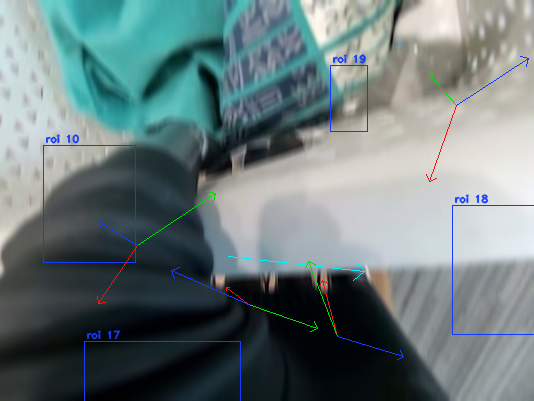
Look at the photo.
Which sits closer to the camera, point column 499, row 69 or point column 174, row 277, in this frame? Point column 174, row 277.
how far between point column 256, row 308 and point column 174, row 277 2.4 cm.
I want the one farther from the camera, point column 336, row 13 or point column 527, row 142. Point column 336, row 13.
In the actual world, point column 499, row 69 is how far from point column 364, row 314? 8.7 cm.
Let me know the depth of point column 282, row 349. 6.2 cm.
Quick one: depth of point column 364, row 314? 7.3 cm.
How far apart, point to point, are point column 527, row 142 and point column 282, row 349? 6.6 cm.
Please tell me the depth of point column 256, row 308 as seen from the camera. 6.9 cm.
